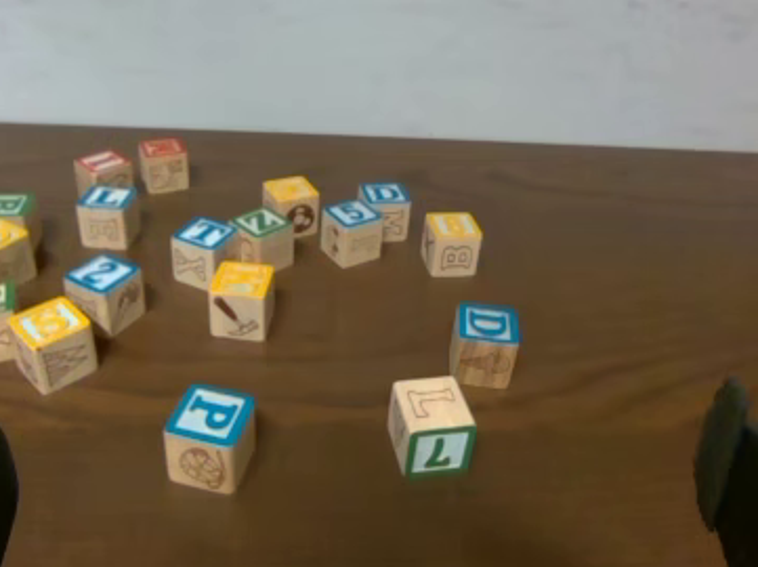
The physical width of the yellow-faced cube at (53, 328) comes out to 4 centimetres.
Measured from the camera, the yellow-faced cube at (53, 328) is 32 centimetres away.
